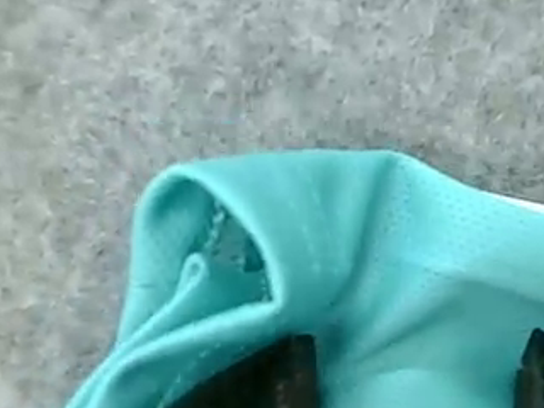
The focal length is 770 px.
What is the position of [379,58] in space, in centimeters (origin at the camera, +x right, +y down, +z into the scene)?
(1.8, -2.4, 12.9)

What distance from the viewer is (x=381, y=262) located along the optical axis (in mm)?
124

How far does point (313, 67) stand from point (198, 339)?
0.159 feet

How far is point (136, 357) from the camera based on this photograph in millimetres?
115

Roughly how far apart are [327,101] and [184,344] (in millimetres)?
46

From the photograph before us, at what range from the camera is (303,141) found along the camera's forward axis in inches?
5.16

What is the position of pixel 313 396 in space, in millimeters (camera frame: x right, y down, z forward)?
(6, 30, 120)

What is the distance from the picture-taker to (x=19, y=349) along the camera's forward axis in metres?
0.135

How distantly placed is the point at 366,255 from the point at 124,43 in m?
0.052

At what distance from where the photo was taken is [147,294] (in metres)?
0.124

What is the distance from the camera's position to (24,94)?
13.1cm

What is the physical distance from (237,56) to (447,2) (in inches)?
1.43

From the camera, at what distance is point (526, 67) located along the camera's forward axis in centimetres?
12.9

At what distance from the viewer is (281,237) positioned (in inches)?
4.52

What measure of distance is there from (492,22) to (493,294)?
1.80 inches

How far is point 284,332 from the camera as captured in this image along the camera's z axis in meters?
0.122

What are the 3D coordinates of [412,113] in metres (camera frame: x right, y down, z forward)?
(0.024, -0.015, 0.130)

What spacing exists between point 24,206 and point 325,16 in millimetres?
59
